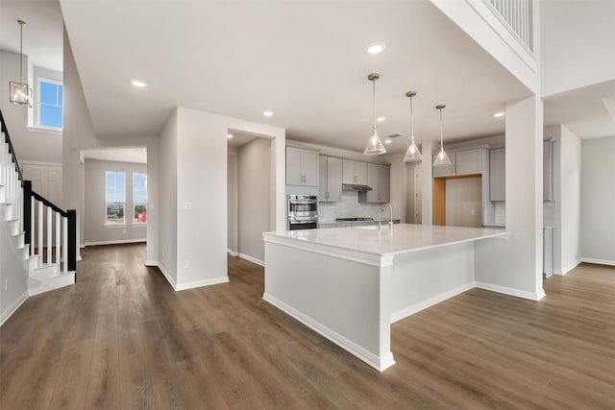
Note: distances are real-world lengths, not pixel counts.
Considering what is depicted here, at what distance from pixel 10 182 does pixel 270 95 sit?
3.34 meters

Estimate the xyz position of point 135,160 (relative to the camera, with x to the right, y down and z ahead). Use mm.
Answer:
(-5294, -1364, 8570)

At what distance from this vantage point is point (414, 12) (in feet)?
6.37

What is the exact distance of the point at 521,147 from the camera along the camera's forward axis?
11.9 ft

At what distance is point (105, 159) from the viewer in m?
8.36

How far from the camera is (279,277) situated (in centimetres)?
327

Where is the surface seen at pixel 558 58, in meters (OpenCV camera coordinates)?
(3.12, -1.82, 3.45)

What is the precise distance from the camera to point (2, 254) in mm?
2984

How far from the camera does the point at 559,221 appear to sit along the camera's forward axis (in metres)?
4.83

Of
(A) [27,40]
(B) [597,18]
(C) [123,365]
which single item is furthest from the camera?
(A) [27,40]

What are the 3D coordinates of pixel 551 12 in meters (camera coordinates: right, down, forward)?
(3.09, -2.45, 3.53)

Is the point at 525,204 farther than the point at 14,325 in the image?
Yes

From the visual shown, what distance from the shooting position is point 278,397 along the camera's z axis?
1753 mm

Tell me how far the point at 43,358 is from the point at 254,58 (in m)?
3.07

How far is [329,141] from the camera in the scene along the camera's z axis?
616cm

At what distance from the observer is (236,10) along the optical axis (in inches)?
76.6

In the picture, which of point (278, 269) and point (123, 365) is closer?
point (123, 365)

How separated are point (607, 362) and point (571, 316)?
1.00 meters

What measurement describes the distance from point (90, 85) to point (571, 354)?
17.6 feet

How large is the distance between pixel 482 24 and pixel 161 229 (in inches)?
208

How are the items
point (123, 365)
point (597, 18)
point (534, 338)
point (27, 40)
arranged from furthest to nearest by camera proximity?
point (27, 40)
point (597, 18)
point (534, 338)
point (123, 365)

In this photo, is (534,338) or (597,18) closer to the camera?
(534,338)

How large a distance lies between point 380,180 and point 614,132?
441cm
